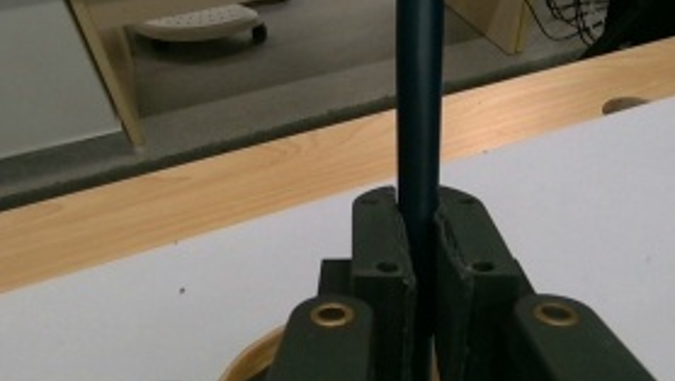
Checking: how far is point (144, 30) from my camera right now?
About 1.72 m.

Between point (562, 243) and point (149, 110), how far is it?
About 1.44 m.

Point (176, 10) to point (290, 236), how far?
About 1.07 m.

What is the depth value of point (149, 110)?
About 1.53 m.

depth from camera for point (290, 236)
About 0.30 m.

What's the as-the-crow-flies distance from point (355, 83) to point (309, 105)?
About 0.17 m.

